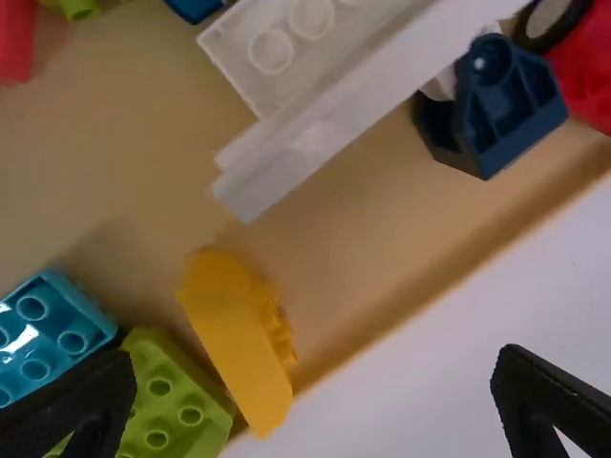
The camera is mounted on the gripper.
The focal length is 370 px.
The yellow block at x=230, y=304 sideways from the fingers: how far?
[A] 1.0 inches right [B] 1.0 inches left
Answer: [B]
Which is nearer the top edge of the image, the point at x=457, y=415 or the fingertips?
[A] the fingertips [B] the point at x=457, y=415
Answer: [A]
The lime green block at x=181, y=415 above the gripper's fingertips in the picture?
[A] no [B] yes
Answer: [A]
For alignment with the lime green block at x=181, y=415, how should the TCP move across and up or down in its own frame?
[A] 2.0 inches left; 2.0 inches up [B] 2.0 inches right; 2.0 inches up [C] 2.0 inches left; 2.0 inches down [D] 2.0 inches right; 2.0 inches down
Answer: [C]
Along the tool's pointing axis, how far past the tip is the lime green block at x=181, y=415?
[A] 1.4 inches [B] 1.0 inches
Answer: [B]
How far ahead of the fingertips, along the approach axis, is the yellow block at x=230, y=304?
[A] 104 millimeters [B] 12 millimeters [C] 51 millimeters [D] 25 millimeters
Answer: [D]
